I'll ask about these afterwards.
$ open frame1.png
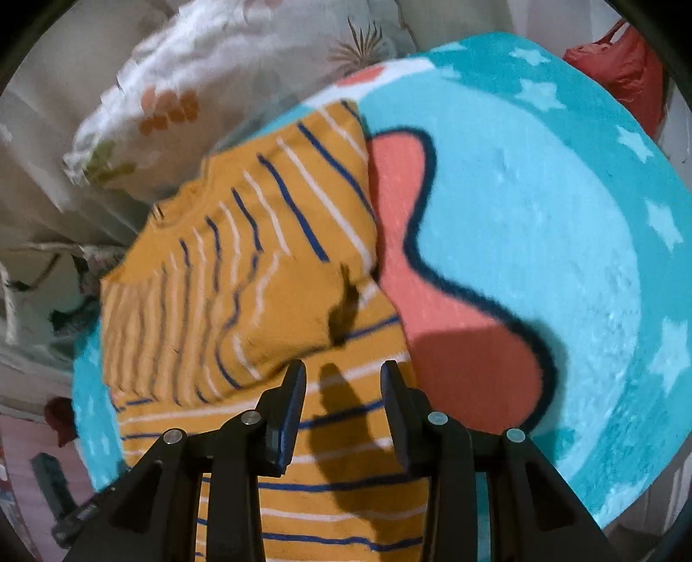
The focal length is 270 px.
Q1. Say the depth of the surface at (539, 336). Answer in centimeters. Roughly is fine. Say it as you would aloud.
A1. eleven centimetres

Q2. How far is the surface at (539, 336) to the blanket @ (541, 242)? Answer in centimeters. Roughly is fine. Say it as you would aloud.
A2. five centimetres

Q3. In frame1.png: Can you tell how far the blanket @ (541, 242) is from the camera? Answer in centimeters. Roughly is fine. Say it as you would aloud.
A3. twelve centimetres

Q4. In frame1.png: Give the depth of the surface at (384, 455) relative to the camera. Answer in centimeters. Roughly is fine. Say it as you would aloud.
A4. eleven centimetres

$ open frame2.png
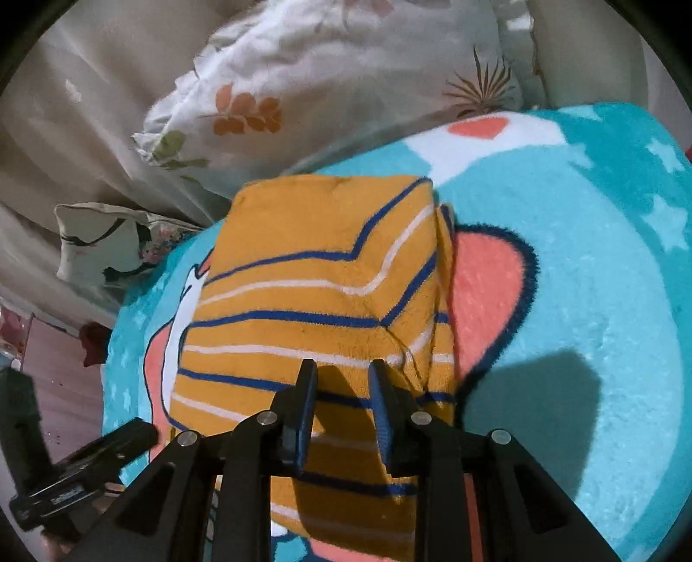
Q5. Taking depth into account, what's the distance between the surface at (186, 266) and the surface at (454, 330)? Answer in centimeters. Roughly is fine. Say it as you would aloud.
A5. forty centimetres

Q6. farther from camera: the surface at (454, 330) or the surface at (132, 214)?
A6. the surface at (132, 214)

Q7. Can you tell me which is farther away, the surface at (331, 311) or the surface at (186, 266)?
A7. the surface at (186, 266)

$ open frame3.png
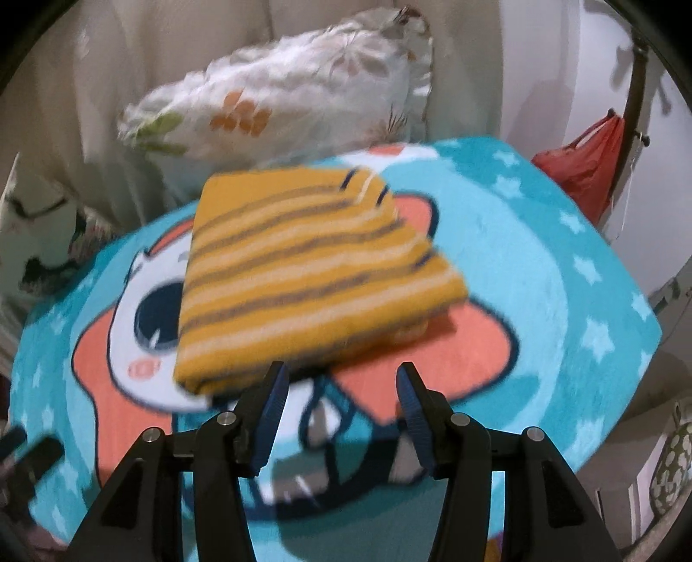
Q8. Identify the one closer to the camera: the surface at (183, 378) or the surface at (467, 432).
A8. the surface at (467, 432)

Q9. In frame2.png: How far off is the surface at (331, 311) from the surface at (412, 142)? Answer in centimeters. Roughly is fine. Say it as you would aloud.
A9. nineteen centimetres

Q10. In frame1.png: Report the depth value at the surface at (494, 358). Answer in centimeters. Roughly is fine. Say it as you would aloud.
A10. eleven centimetres

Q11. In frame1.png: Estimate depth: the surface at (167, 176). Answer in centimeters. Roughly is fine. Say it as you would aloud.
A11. twenty-eight centimetres

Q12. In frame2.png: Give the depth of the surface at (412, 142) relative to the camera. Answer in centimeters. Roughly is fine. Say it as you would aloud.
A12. twenty-two centimetres

